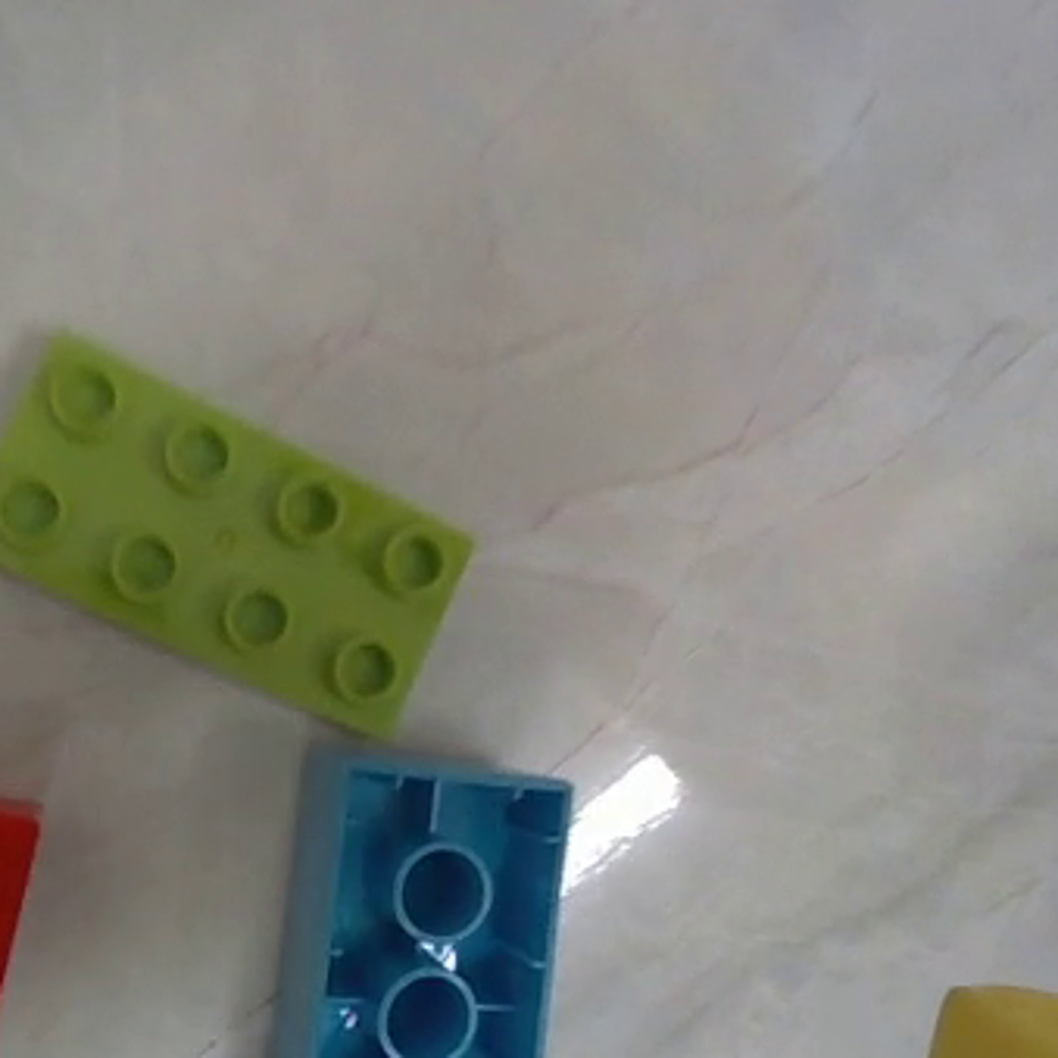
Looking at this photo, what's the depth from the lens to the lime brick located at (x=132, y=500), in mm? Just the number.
160
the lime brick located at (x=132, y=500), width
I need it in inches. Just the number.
1.2
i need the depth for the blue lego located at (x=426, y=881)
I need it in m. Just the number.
0.161
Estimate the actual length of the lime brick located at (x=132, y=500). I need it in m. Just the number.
0.062
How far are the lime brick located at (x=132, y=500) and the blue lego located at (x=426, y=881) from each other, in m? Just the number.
0.063
